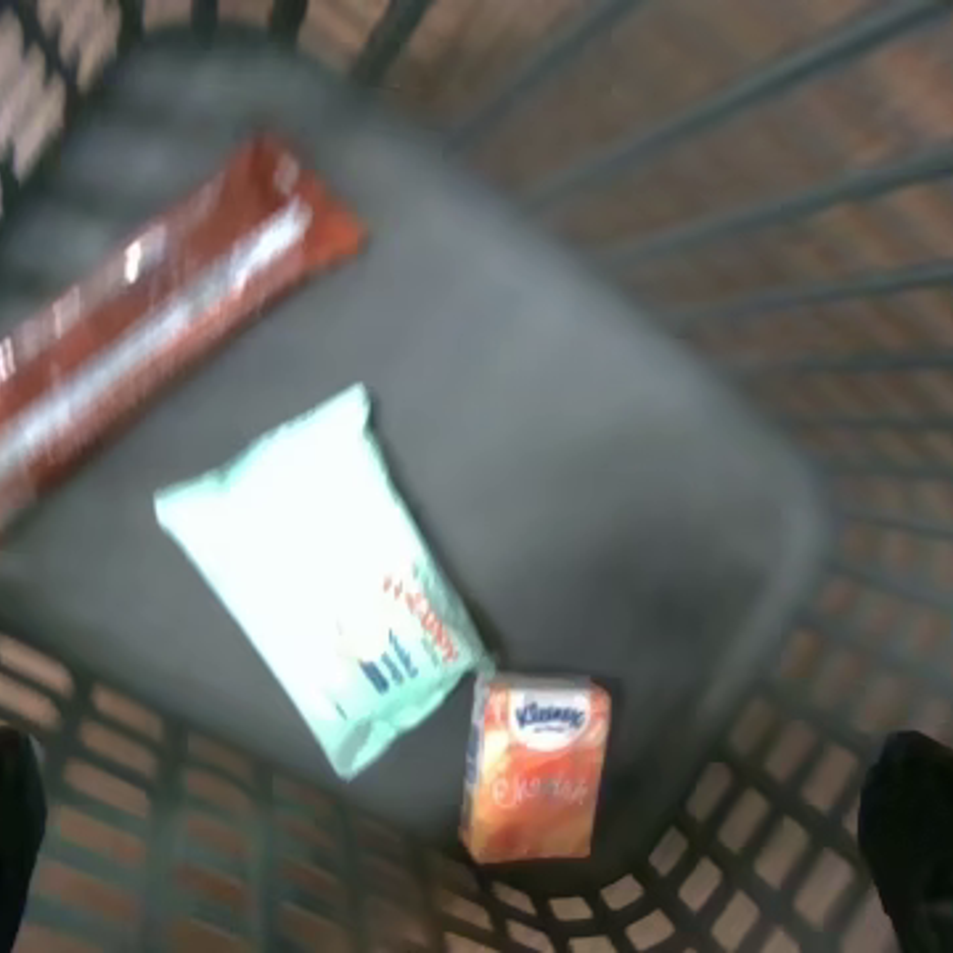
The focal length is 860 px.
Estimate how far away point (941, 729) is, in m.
0.321
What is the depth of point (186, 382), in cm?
31.3
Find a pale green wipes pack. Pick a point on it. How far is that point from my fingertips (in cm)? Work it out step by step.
Where the fingertips would meet: pixel (440, 783), depth: about 9.5 cm
Pale green wipes pack: pixel (292, 528), depth: about 31.7 cm
Forward = object depth - fingertip depth = 31.7 - 9.5 = 22.2 cm
Right of the fingertips: about -5.7 cm
Down from the fingertips: about -1.6 cm
Distance = sqrt(forward^2 + right^2 + down^2) = sqrt(22.2^2 + (-5.7)^2 + (-1.6)^2) = 23.0 cm
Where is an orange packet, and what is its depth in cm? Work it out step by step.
Location: (538, 716)
Edges: (528, 858), (545, 679)
Apparent size = sqrt((545 - 528)^2 + (858 - 679)^2) = 180 px
Physical size: about 7.7 cm
Depth = focal length * physical size / apparent size = 860 * 7.7 / 180 = 36.8 cm
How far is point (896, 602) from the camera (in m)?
0.362
